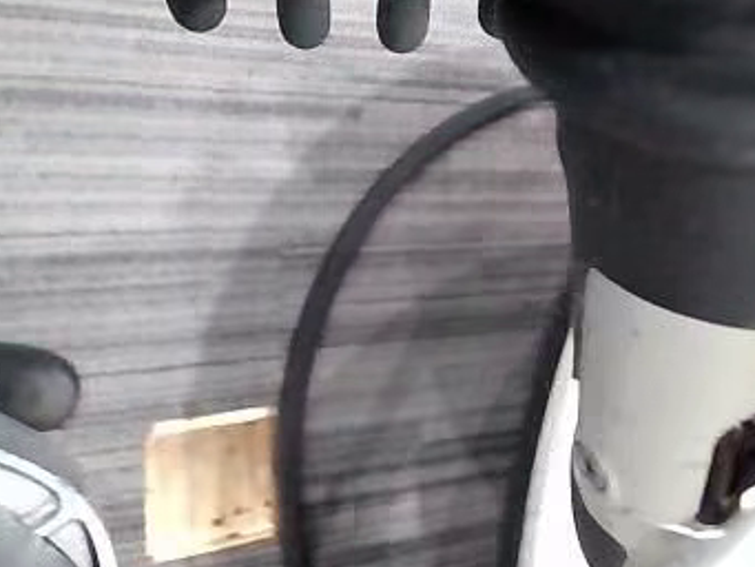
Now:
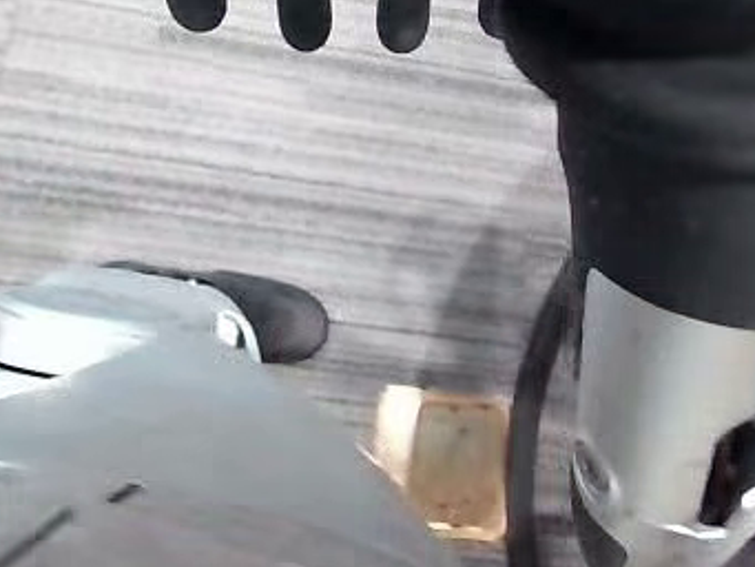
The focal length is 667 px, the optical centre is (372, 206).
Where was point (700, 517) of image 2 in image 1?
on the gripper
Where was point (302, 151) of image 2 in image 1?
[18, 199]
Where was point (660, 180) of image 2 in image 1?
on the gripper
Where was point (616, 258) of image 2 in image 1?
on the gripper
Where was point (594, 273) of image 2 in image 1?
on the gripper
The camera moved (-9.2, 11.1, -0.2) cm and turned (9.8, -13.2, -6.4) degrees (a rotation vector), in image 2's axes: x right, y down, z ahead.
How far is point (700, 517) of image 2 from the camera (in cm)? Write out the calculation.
Same point in image 1: it moves with the camera, so can't triangulate
Estimated depth ≈ 8.2 cm
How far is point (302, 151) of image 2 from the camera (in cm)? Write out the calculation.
Same point in image 1: (18, 199)
Lens distortion: small
Without the rotation = (18, 199) rotated by (-9.8, 13.2, 6.4) degrees = (191, 281)
Parallax in y = 281 − 151 = 130 px
Pixels from centre = 281 − 206 = 75 px
Depth = (focal length × move down − pixels from centre × move ahead) / parallax = (667 × 11.1 − 75 × (-0.2)) / 130 = (7403.7 − (-15)) / 130 = 7418.7 / 130 = 57.1 cm
